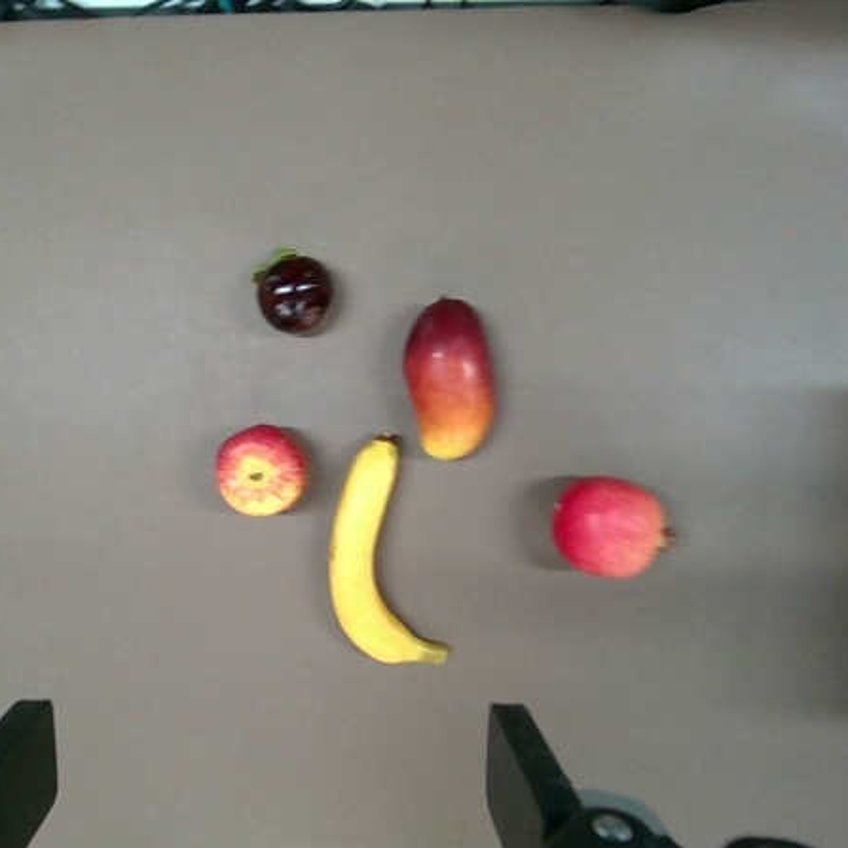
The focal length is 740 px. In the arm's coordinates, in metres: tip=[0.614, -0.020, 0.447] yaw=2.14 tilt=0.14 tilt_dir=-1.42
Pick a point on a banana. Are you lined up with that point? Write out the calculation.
Banana: pixel (372, 626)
Going straight down, the gripper lands at: (373, 523)
Gap right in the picture ≈ -0.002 m
Gap up in the picture ≈ -0.084 m
Picture right, in the arm's axes = (cos(yaw), sin(yaw)) = (cos(2.14), sin(2.14)) = (-0.539, 0.842)
Picture up, in the arm's axes = (-sin(yaw), cos(yaw)) = (-0.842, -0.539)
Move = gap right · picture right + gap up · picture up = -0.002 · (-0.539, 0.842) + (-0.084) · (-0.842, -0.539) = (0.072, 0.044) m
Target = tip + move = (0.614, -0.020) + (0.072, 0.044) = (0.686, 0.024) m
Length of the move = √(0.072² + 0.044²) = 0.084 m
Lined up (within 0.02 m)? 0.084 ≥ 0.02, so no
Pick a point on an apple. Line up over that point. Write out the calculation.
Apple: pixel (262, 460)
Going straight down, the gripper lands at: (373, 523)
Gap right in the picture ≈ -0.081 m
Gap up in the picture ≈ 0.052 m
Picture right, in the arm's axes = (cos(yaw), sin(yaw)) = (cos(2.14), sin(2.14)) = (-0.539, 0.842)
Picture up, in the arm's axes = (-sin(yaw), cos(yaw)) = (-0.842, -0.539)
Move = gap right · picture right + gap up · picture up = -0.081 · (-0.539, 0.842) + 0.052 · (-0.842, -0.539) = (0.000, -0.096) m
Target = tip + move = (0.614, -0.020) + (0.000, -0.096) = (0.614, -0.116) m
Length of the move = √(0.000² + (-0.096)²) = 0.096 m
Lined up before moving (within 0.02 m)? 0.096 ≥ 0.02, so no
